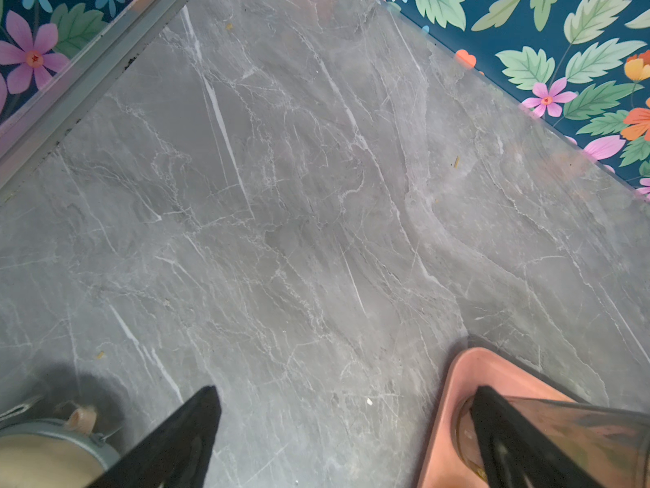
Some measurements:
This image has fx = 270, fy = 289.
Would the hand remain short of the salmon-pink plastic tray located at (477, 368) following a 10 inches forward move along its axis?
No
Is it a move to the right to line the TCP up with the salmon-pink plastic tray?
Yes
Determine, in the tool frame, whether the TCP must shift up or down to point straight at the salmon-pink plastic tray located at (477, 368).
Down
